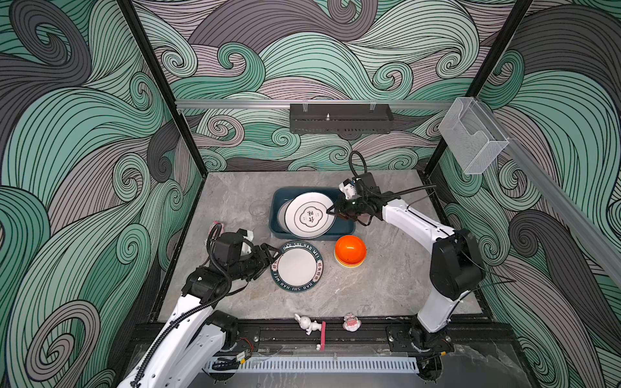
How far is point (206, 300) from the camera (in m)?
0.494
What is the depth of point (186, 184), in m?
1.126
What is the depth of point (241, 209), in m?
1.099
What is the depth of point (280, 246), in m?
0.940
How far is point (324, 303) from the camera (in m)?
0.824
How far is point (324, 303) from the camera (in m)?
0.825
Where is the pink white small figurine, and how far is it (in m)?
(351, 323), 0.747 m
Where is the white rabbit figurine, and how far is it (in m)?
(305, 322), 0.752 m
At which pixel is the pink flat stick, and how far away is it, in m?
(323, 324), 0.743 m
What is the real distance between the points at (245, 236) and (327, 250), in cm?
38.6
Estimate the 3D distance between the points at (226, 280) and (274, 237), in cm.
44.5
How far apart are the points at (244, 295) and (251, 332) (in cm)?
12.8
